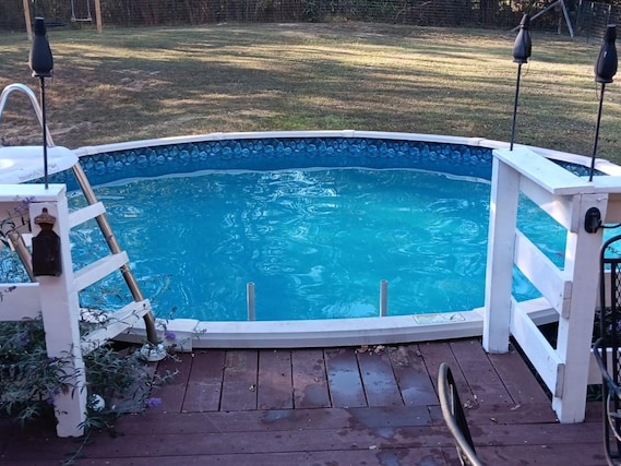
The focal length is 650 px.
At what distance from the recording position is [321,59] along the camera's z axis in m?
13.4

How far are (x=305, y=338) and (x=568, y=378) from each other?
42.3 inches

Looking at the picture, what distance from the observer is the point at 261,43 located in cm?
1549

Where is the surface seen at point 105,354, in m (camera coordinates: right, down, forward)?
(-0.75, 0.44, 2.39)

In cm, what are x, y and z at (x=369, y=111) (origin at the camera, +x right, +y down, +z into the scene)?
(82, -169, 915)

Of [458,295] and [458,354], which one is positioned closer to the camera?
[458,354]

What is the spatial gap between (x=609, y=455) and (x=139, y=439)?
1.44m

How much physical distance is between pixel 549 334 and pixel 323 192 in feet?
12.8

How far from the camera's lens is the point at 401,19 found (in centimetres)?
2049

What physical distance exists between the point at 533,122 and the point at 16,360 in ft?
24.8

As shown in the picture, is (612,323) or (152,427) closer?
(612,323)

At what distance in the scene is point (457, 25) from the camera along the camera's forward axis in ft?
67.6

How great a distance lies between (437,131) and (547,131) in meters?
1.33

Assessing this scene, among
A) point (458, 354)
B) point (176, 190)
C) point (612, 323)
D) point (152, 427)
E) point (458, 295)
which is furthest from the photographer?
point (176, 190)

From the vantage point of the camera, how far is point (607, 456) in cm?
153

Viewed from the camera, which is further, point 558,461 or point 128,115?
point 128,115

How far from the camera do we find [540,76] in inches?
471

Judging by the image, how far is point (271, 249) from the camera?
219 inches

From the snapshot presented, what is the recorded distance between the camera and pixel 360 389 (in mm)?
2493

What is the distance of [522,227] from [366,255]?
4.99ft

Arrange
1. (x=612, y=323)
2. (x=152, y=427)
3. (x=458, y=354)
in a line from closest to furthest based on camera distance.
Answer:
(x=612, y=323)
(x=152, y=427)
(x=458, y=354)

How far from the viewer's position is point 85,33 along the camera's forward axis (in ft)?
56.7

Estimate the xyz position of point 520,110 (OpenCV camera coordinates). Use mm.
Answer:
(2922, -1705, 9142)
